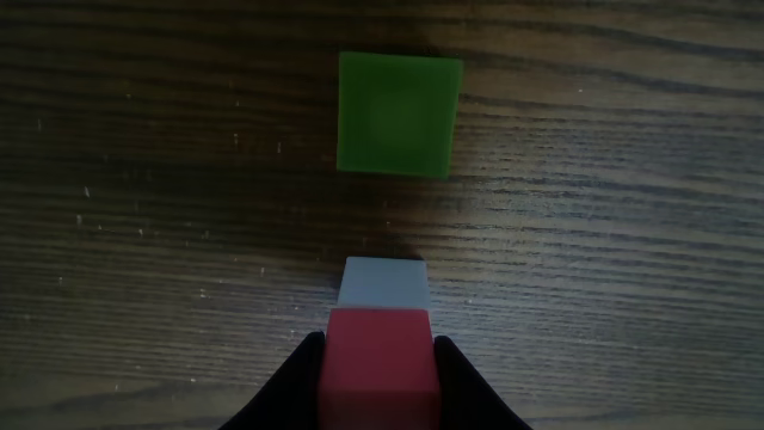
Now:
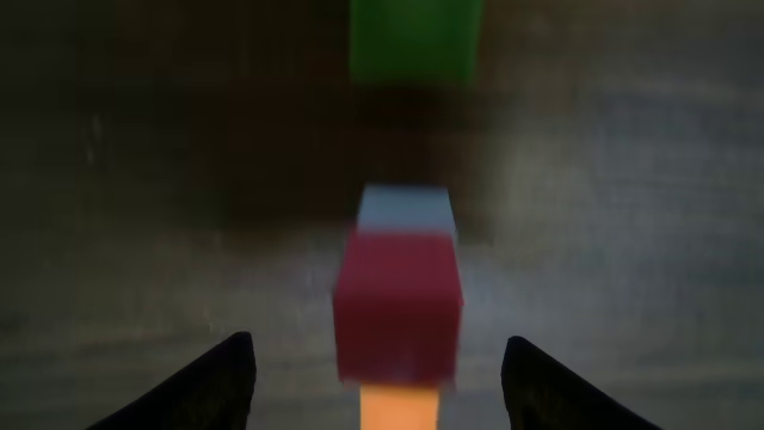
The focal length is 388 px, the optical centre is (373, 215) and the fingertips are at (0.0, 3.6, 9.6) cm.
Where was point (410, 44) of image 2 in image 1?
[391, 152]
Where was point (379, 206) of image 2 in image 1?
[359, 280]
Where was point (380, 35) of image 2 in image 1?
[365, 143]
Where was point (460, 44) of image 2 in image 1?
[436, 153]
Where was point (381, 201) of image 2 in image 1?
[362, 274]
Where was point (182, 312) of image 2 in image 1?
[163, 366]
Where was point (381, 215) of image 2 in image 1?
[362, 291]
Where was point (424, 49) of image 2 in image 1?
[404, 156]
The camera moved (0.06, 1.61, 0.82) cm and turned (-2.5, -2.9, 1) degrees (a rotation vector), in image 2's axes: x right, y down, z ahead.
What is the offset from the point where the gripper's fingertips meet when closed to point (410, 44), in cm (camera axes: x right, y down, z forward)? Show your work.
In image 1: (391, 152)
Lens distortion: small
Corrected for the turn = (391, 152) rotated by (2.5, 2.9, -1) degrees = (410, 134)
Parallax in y = 134 − 44 = 90 px
Pixels from centre = 134 − 215 = -81 px
Depth = (focal length × move down − pixels from centre × move ahead) / parallax = (388 × 1.61 − (-81) × 0.82) / 90 = (624.68 − (-66.42)) / 90 = 691.1 / 90 = 7.7 cm
Right of the camera = (x − centre x) × depth / focal length = (410 − 373) × 7.7 / 388 = 0.7 cm
Down from the camera = (y − centre y) × depth / focal length = (44 − 215) × 7.7 / 388 = -3.4 cm
From the fingertips = (right, down, depth) − fingertips = (0.7, -3.4, 7.7) − (0.0, 3.6, 9.6) = (0.7, -7.0, -1.9) cm
Would closing now pinch that exact spot? no
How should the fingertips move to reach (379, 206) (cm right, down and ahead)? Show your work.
In image 1: (359, 280)
Lens distortion: small
Corrected for the turn = (359, 280) rotated by (2.5, 2.9, -1) degrees = (380, 263)
Parallax in y = 263 − 206 = 57 px
Pixels from centre = 263 − 215 = 48 px
Depth = (focal length × move down − pixels from centre × move ahead) / parallax = (388 × 1.61 − 48 × 0.82) / 57 = (624.68 − 39.36) / 57 = 585.32 / 57 = 10.3 cm
Right of the camera = (x − centre x) × depth / focal length = (379 − 373) × 10.3 / 388 = 0.2 cm
Down from the camera = (y − centre y) × depth / focal length = (206 − 215) × 10.3 / 388 = -0.2 cm
From the fingertips = (right, down, depth) − fingertips = (0.2, -0.2, 10.3) − (0.0, 3.6, 9.6) = (0.2, -3.8, 0.7) cm
Would closing now pinch that exact spot? no
